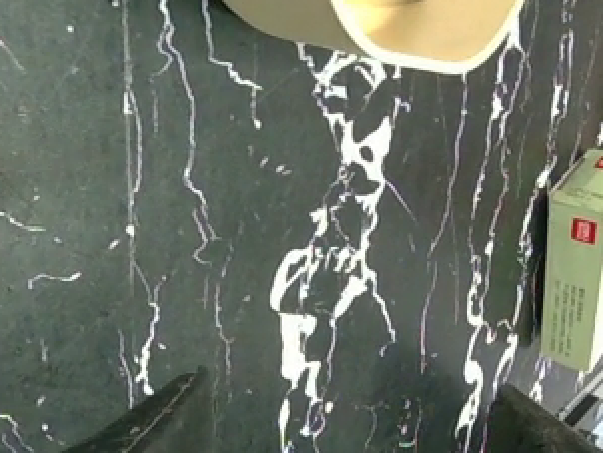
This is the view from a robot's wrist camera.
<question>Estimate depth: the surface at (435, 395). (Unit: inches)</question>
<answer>Depth: 14.4 in.</answer>
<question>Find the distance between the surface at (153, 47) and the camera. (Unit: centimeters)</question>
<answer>The depth is 18.2 cm.</answer>
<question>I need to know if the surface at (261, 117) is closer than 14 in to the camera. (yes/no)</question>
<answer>Yes.</answer>
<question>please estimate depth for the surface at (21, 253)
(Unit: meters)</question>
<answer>Estimated at 0.169 m.</answer>
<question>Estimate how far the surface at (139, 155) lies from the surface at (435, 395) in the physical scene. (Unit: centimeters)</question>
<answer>roughly 22.6 cm</answer>
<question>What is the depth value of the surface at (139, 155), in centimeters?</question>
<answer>About 18.7 cm from the camera.</answer>
